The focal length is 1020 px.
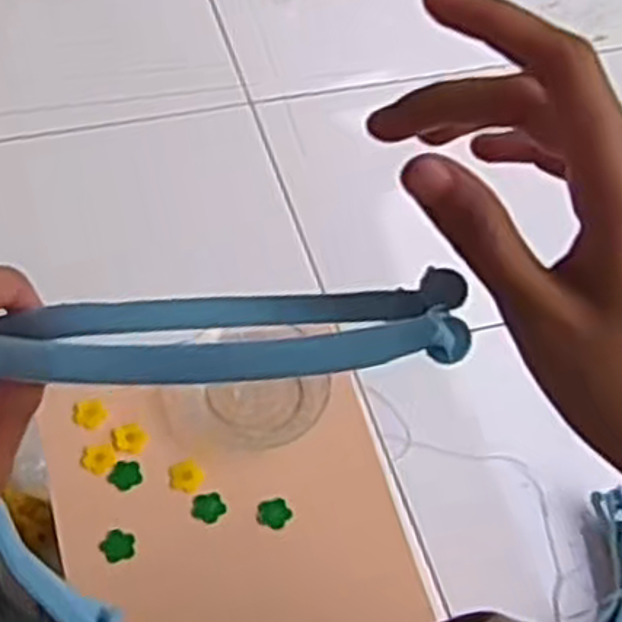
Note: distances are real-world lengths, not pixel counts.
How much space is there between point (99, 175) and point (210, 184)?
135mm

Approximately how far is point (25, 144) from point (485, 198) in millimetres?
1009

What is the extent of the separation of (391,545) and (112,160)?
68.2 centimetres

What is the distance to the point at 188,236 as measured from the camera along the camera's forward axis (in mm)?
1242

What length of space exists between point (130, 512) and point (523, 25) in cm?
51.4

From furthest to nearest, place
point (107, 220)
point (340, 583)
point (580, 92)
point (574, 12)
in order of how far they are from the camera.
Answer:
1. point (574, 12)
2. point (107, 220)
3. point (340, 583)
4. point (580, 92)

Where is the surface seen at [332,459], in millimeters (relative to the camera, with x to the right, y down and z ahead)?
(15, 106, 726)

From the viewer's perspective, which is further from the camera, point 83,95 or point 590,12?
point 590,12

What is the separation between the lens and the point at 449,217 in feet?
0.884

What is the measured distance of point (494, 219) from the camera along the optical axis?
26.5 cm

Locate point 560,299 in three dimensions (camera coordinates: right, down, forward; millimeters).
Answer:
(62, -3, 258)

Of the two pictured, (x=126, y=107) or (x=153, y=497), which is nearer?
(x=153, y=497)

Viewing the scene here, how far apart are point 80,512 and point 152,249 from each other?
0.579 metres

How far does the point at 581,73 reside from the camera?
0.258 metres

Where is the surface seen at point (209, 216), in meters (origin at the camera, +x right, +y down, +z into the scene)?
(-0.126, -0.116, 1.246)

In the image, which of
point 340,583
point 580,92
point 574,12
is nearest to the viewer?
point 580,92

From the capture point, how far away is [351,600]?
2.217 ft

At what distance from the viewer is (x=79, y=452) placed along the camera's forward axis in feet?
2.352

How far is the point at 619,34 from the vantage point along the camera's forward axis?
1392 mm

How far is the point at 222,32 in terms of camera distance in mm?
1347

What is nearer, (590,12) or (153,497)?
(153,497)

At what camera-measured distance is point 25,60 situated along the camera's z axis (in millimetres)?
1269

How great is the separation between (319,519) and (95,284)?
1.966 feet
